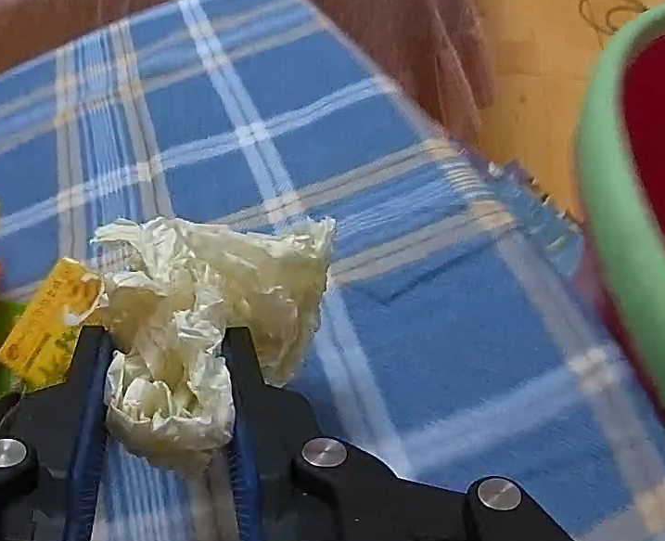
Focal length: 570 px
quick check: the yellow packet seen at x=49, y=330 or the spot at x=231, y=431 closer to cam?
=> Comparing the yellow packet seen at x=49, y=330 and the spot at x=231, y=431, the smaller distance from the camera belongs to the spot at x=231, y=431.
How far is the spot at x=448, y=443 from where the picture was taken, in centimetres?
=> The spot at x=448, y=443 lies at roughly 15.2 cm from the camera.
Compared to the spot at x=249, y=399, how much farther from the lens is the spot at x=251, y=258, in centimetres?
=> The depth offset of the spot at x=251, y=258 relative to the spot at x=249, y=399 is 4.0 cm.
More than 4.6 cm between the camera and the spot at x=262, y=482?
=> yep
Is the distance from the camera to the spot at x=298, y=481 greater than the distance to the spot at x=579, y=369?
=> nope
